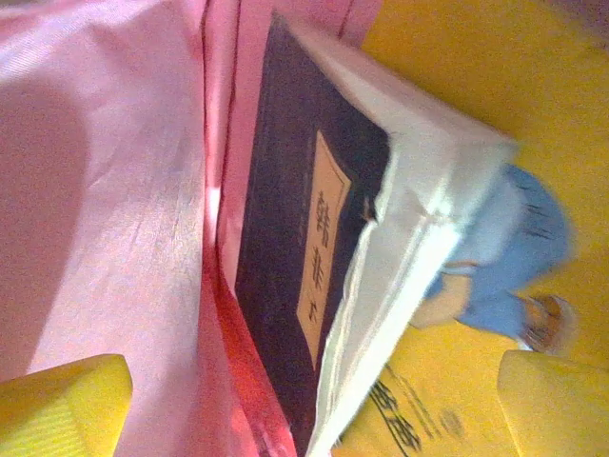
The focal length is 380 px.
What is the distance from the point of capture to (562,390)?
71mm

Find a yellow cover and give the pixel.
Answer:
(447, 96)

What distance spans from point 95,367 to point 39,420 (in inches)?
0.69

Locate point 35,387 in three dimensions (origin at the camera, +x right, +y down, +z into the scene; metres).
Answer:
(-0.053, 0.030, 0.073)

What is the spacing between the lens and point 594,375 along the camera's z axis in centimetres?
7.3

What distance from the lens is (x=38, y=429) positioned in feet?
0.208

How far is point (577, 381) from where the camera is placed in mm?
71

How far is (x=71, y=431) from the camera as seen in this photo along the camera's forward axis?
0.236ft

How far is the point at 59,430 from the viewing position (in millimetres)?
68

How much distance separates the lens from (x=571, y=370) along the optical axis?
0.249 ft

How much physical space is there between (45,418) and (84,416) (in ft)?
0.039

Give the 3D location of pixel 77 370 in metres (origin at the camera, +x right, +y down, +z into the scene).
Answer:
(-0.049, 0.030, 0.080)

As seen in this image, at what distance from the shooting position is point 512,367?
0.087 metres

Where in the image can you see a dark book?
(284, 239)
